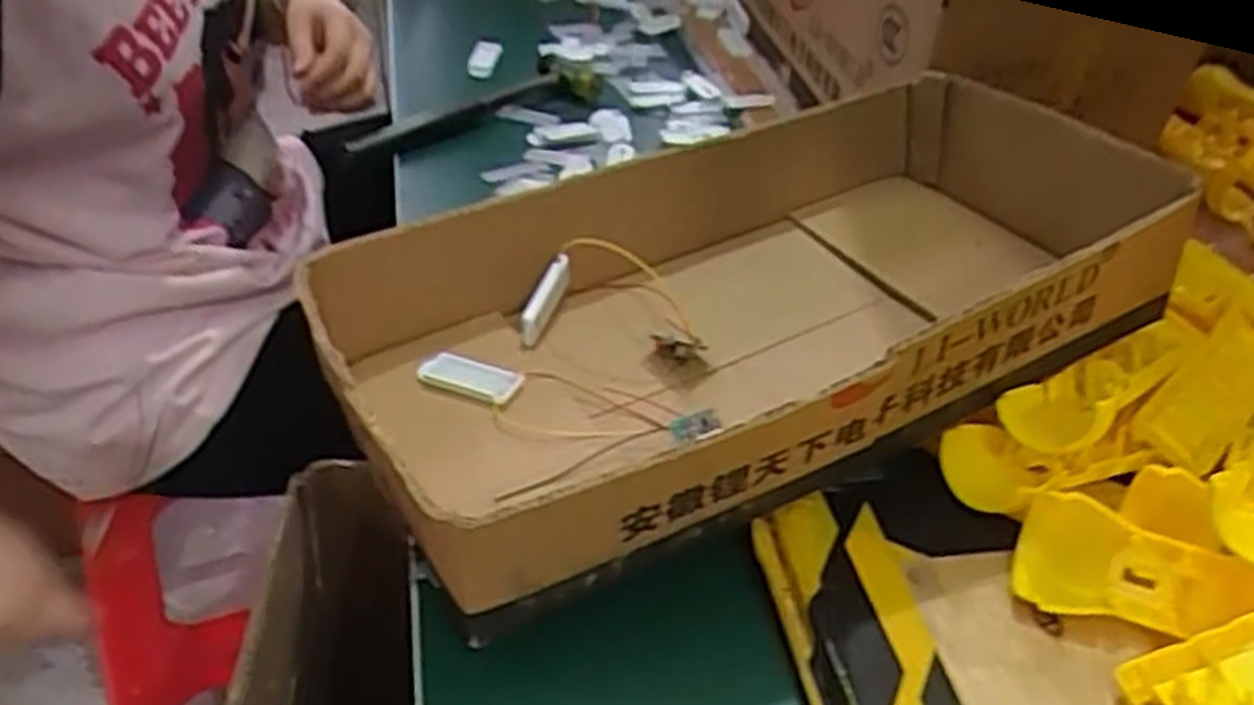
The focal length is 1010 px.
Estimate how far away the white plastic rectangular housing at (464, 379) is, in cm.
52.7
